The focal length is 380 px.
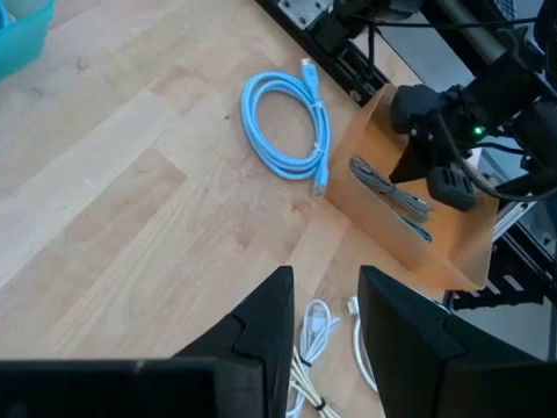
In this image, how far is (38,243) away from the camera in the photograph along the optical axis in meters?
0.308

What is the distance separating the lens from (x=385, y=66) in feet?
2.071

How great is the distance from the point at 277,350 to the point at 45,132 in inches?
13.79

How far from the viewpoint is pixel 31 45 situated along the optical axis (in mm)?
331

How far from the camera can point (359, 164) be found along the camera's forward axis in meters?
0.491

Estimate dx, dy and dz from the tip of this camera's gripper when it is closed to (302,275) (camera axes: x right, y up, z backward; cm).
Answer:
(1.3, -5.5, -31.2)

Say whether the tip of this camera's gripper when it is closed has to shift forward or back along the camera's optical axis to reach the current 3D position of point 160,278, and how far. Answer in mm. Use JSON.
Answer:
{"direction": "forward", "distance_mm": 237}

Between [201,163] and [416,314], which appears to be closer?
[416,314]

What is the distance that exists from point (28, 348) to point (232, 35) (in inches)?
16.03

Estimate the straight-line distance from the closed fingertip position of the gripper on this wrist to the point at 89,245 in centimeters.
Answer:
27.9

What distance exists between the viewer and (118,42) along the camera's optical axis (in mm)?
402

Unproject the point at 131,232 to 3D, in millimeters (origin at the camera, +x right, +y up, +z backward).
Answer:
(-134, -22, -346)

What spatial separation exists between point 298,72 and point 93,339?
41.0 centimetres

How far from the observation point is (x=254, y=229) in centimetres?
41.1

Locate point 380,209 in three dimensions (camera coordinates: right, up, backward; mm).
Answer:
(121, -1, -444)

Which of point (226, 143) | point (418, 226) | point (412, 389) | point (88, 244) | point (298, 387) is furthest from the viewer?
point (418, 226)

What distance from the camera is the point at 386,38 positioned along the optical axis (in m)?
0.664

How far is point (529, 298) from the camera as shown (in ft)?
2.225

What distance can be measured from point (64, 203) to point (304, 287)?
24.9cm

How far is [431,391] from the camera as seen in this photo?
6.2 centimetres

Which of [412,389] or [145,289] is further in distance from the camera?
[145,289]

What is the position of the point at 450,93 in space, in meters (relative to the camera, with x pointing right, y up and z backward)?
(0.185, 0.124, -0.397)

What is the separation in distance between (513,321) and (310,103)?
2075mm

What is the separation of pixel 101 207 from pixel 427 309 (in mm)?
326

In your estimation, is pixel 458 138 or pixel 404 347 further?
pixel 458 138

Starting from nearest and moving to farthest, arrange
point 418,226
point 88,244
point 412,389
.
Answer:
1. point 412,389
2. point 88,244
3. point 418,226

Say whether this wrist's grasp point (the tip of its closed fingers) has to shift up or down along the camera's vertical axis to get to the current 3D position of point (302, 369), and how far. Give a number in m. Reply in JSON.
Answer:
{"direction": "down", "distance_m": 0.140}
